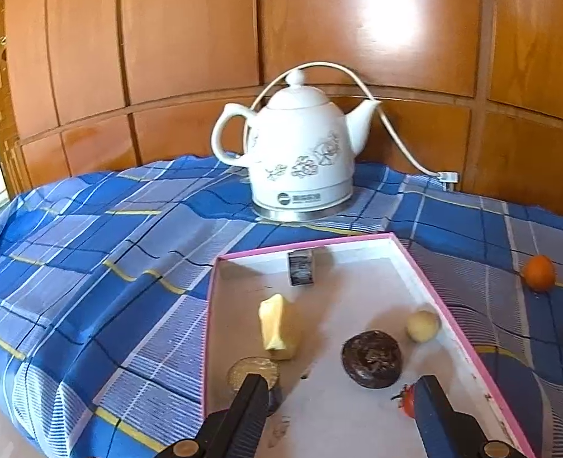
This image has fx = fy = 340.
[request] What depth does the camera see the point at (378, 213) at? I need it in inches. Just the number.
[reply] 17.9
[request] From the camera's point of view, which is nearer: the point at (329, 359) or the point at (190, 135)?
[reply] point at (329, 359)
[request] State how much farther from the camera the point at (432, 29) is than the point at (553, 330). I need it in inches. Just the number.
[reply] 7.9
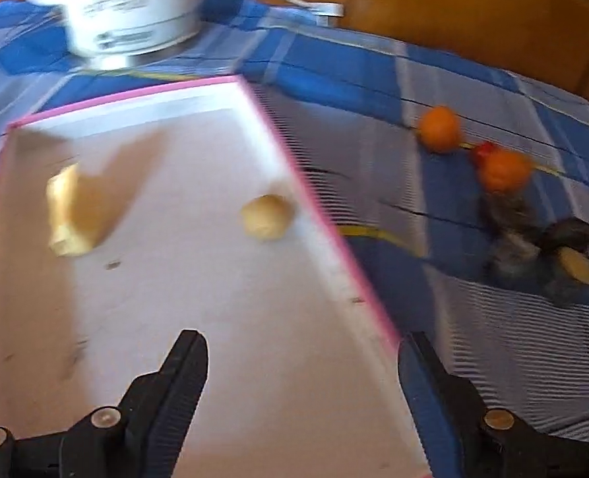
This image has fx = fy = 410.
[request] What depth does the camera see the point at (279, 95) at? I need it in inches. Just the number.
[reply] 13.2
[request] From the camera's point of view, which is nearer: the point at (263, 368) or the point at (311, 161)?
[reply] point at (263, 368)
[request] State how much farther from the camera the point at (577, 53) is than the point at (292, 128). I need it in inches. Just the number.
[reply] 5.7
